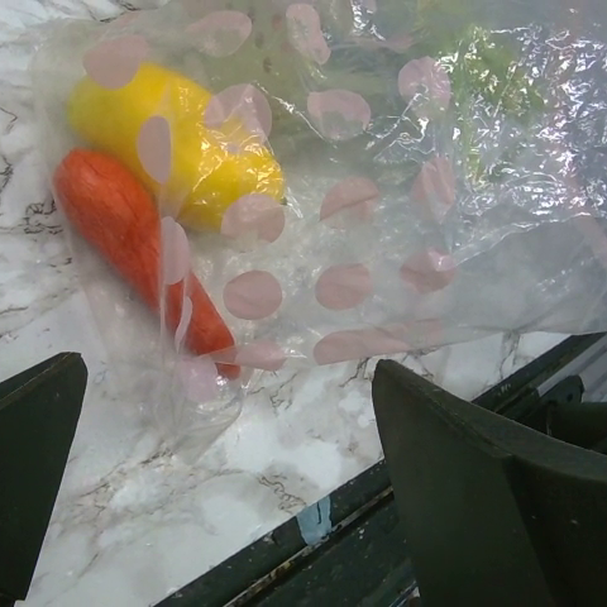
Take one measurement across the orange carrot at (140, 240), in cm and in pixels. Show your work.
True size ~ 11.3 cm
Endpoints: (65, 158), (235, 343)
Size in pixels = sqrt((235 - 65)**2 + (343 - 158)**2) = 251 px
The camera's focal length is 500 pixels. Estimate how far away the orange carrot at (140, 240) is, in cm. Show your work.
Depth = focal length * true size / size in pixels = 500 * 11.3 / 251 = 22.5 cm
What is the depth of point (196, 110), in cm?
17.8
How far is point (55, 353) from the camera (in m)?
0.235
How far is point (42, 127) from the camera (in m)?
0.250
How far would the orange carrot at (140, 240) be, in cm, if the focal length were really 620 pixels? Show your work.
Depth = focal length * true size / size in pixels = 620 * 11.3 / 251 = 27.9 cm
